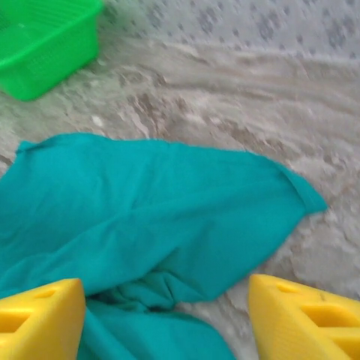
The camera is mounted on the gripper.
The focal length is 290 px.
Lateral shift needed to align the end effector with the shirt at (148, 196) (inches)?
0.7 in left
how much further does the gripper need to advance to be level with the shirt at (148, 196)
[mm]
246 mm
